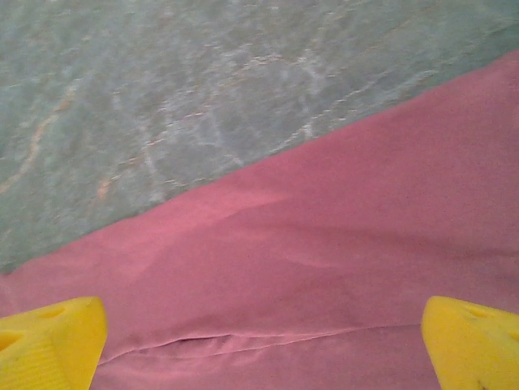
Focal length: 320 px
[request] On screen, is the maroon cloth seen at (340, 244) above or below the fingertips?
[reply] above
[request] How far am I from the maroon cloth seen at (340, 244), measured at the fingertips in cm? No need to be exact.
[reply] 11cm
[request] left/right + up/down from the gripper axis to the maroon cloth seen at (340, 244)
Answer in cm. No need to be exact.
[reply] right: 5cm; down: 4cm
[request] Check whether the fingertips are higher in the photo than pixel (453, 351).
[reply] yes
